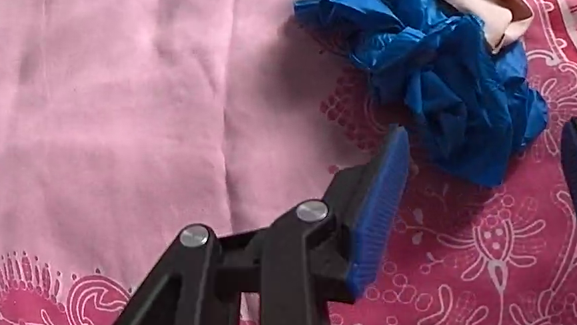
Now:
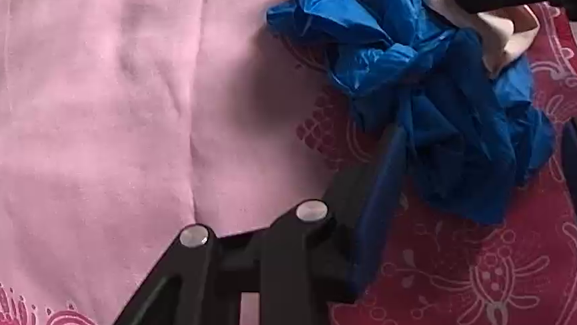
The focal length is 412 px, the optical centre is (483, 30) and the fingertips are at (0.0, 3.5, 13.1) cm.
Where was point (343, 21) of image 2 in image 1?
[362, 9]
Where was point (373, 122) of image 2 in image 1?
[387, 96]
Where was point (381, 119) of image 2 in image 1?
[394, 93]
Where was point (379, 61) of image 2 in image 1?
[393, 41]
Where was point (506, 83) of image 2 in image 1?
[504, 62]
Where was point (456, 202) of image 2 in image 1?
[460, 164]
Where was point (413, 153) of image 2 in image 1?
[421, 121]
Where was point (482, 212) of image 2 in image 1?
[484, 174]
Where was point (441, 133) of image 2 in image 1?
[447, 102]
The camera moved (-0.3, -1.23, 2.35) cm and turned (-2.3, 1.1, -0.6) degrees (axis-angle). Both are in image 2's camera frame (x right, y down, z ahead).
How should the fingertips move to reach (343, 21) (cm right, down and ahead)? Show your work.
In image 1: (362, 9)
Lens distortion: small
Without the rotation = (362, 9) rotated by (2.3, -1.1, 0.6) degrees = (353, -9)
Parallax in y = -9 - 21 = -30 px
Pixels from centre = -9 - 30 = -39 px
Depth = (focal length * move down - pixels from centre * move ahead) / parallax = (412 * (-1.23) - (-39) * 2.35) / (-30) = (-506.76 - (-91.65)) / (-30) = -415.11 / (-30) = 13.8 cm
Right of the camera ≈ -4.9 cm
Down from the camera ≈ -0.3 cm
Offset = (right, down, depth) - fingertips = (-4.9, -0.3, 13.8) - (0.0, 3.5, 13.1) = (-4.9, -3.8, 0.7) cm
Would closing now pinch that exact spot? no
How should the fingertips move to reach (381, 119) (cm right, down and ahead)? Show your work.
In image 1: (394, 93)
Lens distortion: small
Without the rotation = (394, 93) rotated by (2.3, -1.1, 0.6) degrees = (386, 75)
Parallax in y = 75 - 119 = -44 px
Pixels from centre = 75 - 30 = 45 px
Depth = (focal length * move down - pixels from centre * move ahead) / parallax = (412 * (-1.23) - 45 * 2.35) / (-44) = (-506.76 - 105.75) / (-44) = -612.51 / (-44) = 13.9 cm
Right of the camera ≈ -3.6 cm
Down from the camera ≈ 3.1 cm
Offset = (right, down, depth) - fingertips = (-3.6, 3.1, 13.9) - (0.0, 3.5, 13.1) = (-3.6, -0.4, 0.8) cm
Would closing now pinch that exact spot? maybe
